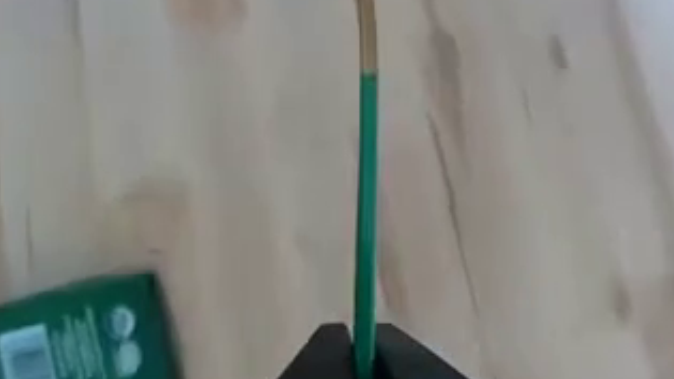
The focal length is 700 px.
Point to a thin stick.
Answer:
(369,120)

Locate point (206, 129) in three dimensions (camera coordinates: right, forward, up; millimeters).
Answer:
(-67, 355, 30)

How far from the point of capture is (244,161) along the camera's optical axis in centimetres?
35.4

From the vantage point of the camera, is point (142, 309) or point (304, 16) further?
point (304, 16)

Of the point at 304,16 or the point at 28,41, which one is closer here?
the point at 28,41

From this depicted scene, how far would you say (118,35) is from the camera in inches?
14.23

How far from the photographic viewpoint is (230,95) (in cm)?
36.3

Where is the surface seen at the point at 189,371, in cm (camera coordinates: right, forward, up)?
(-7.0, 32.0, -8.6)

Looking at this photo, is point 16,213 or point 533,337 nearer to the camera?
point 16,213

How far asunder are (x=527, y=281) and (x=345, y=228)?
9.8cm

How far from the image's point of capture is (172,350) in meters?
0.296

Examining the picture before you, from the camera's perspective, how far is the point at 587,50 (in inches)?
16.05

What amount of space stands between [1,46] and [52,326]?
15.2 centimetres

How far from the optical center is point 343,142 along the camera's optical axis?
1.202 feet

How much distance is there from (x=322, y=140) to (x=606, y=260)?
16.3cm

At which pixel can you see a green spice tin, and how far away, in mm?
(75,356), 285 mm

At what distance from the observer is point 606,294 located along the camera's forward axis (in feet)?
1.206

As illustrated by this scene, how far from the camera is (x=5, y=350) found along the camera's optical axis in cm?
28.0
